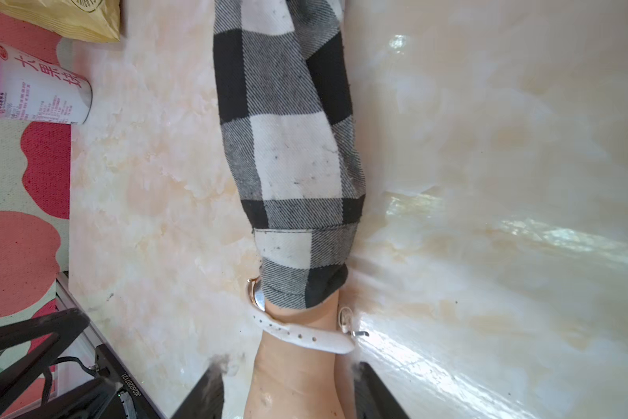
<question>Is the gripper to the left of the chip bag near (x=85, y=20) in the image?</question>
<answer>No.</answer>
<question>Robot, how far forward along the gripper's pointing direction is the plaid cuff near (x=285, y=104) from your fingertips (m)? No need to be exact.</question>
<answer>0.07 m.</answer>
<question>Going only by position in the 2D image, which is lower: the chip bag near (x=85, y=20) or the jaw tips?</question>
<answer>The jaw tips.</answer>
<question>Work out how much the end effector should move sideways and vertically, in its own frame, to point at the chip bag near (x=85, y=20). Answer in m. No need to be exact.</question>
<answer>0.22 m left, 0.15 m up.</answer>
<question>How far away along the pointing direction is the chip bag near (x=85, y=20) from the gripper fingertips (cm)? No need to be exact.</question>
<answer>30 cm.</answer>
